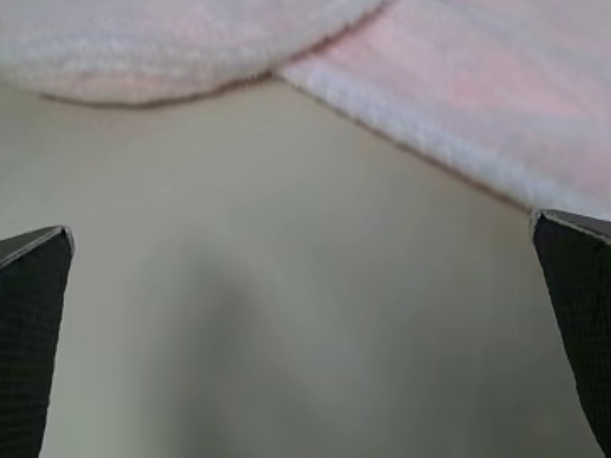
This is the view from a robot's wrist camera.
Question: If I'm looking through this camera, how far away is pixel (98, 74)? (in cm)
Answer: 18.1 centimeters

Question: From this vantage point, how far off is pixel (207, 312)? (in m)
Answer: 0.146 meters

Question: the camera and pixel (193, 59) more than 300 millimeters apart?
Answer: no

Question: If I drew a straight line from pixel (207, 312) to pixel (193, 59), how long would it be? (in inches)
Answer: 3.1 inches

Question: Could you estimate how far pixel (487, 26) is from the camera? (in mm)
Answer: 209 millimeters

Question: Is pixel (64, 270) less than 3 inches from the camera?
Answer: no

